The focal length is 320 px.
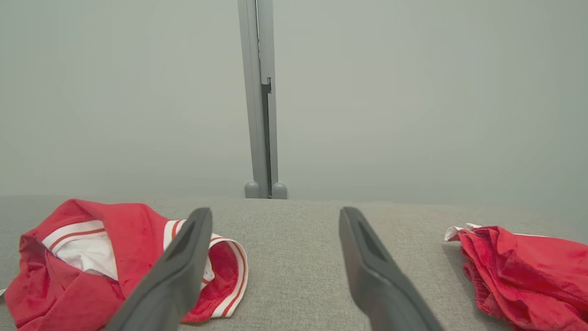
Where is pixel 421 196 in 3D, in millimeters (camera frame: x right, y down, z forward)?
(310, 78, 794)

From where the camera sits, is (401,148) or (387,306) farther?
(401,148)

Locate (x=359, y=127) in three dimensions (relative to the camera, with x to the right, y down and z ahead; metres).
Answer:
(0.148, -0.087, 0.745)

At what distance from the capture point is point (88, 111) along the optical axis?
780mm

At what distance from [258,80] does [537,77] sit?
0.57 metres

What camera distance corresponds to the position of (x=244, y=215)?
445 mm

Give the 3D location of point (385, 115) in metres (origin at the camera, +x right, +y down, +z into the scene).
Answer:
(0.201, -0.110, 0.731)

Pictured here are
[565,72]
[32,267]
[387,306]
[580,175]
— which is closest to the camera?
[387,306]

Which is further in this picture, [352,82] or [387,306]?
[352,82]

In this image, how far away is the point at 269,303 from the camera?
0.942 feet

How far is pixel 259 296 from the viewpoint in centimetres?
29.6

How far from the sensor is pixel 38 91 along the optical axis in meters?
0.77

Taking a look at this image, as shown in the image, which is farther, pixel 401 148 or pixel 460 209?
pixel 401 148

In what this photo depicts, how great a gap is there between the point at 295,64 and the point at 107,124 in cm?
50.6

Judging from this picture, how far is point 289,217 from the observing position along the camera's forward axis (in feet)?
1.44

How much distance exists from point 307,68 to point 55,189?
0.81 m

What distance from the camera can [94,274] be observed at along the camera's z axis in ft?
0.80

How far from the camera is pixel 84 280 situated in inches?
9.31

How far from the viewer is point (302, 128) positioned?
75.9cm

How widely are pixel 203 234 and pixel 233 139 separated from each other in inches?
28.03

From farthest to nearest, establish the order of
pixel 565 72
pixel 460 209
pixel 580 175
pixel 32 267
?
pixel 580 175
pixel 565 72
pixel 460 209
pixel 32 267

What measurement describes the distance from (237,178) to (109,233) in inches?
22.27

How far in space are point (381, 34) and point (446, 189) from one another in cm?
39.2
